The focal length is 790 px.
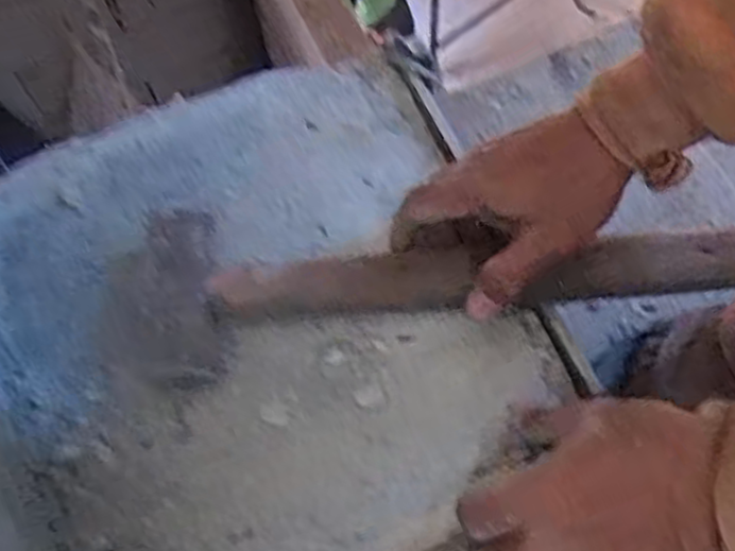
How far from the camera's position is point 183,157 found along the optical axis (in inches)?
20.18

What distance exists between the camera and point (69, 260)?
487mm

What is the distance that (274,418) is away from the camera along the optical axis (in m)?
0.439

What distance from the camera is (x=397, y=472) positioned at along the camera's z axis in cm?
42.7

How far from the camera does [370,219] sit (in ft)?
1.591

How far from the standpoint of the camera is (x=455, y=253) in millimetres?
436

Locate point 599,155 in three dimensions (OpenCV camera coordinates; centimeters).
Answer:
(11.2, -5.8, 37.3)

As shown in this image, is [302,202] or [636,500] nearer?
[636,500]

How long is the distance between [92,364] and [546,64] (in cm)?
48.9

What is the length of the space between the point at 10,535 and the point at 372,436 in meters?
0.218

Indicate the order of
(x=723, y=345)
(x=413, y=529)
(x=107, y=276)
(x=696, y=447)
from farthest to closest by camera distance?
(x=723, y=345) → (x=107, y=276) → (x=413, y=529) → (x=696, y=447)

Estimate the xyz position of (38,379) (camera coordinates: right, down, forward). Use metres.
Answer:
(-0.181, 0.058, 0.458)

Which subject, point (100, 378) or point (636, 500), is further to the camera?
point (100, 378)

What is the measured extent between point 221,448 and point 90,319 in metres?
0.114

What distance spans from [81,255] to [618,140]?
0.317 metres

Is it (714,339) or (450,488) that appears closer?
(450,488)

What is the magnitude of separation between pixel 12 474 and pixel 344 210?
230 millimetres

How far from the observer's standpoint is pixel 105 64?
2.103 meters

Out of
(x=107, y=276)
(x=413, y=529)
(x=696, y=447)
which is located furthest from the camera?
(x=107, y=276)

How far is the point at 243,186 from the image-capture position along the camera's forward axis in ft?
1.631

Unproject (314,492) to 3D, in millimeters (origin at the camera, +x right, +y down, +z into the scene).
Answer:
(-27, 115, 424)

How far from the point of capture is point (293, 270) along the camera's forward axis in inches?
18.01

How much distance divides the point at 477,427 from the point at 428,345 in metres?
0.054
